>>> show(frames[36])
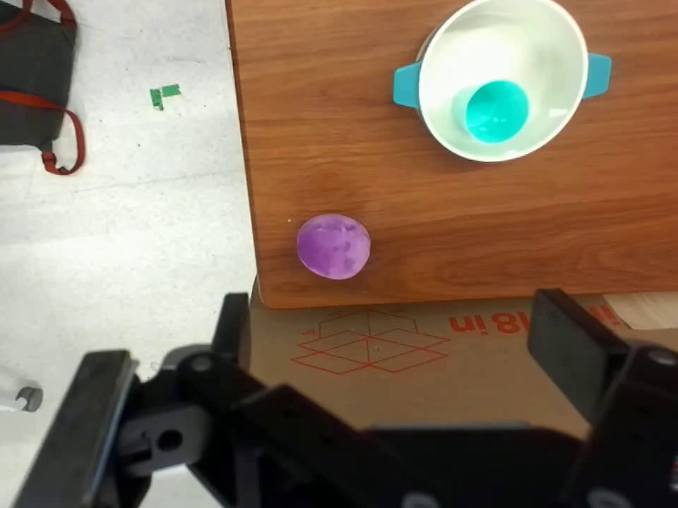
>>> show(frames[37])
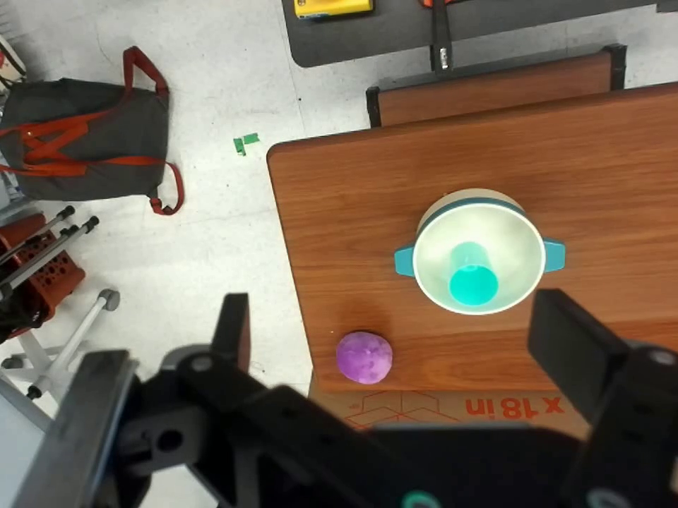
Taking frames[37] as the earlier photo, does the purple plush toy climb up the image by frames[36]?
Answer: Yes
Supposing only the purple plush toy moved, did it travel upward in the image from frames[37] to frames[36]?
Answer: Yes
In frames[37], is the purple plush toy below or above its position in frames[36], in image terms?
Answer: Below
